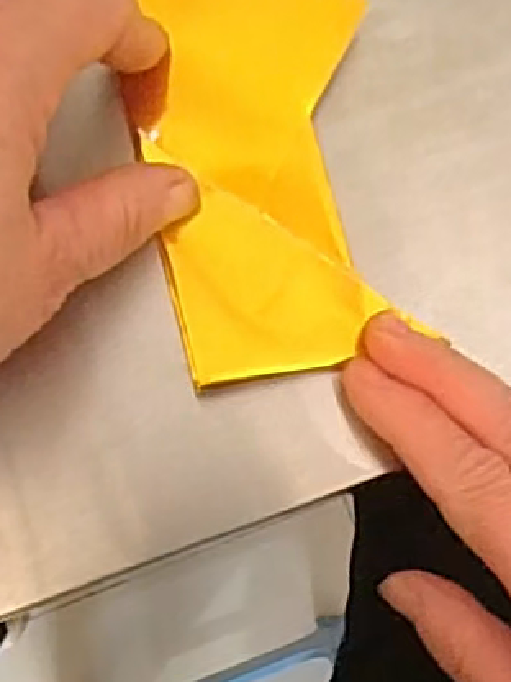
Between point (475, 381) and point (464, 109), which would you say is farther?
point (464, 109)

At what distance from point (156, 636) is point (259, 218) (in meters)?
0.788

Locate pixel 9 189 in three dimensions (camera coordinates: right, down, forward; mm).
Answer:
(-51, -30, 208)

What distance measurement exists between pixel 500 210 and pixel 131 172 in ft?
0.350

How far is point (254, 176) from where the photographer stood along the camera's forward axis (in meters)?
0.281

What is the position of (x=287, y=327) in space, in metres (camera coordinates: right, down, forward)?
(0.009, -0.003, 0.276)

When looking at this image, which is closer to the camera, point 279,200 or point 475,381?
point 475,381

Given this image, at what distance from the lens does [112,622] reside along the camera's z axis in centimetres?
97.5

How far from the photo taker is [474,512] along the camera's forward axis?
0.236 m

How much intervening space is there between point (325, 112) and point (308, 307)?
55mm

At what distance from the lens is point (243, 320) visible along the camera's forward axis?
0.902ft

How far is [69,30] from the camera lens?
0.228 meters

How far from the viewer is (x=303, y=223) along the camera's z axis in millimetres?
280

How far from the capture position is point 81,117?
0.298 meters

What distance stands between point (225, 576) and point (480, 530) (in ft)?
2.596

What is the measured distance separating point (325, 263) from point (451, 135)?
0.171ft

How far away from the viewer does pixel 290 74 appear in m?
0.284

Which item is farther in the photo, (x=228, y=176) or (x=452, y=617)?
(x=228, y=176)

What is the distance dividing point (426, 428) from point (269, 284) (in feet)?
0.209

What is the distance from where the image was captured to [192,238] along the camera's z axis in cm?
27.6

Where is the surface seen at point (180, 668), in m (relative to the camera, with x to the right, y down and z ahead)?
(-0.081, 0.351, 0.971)
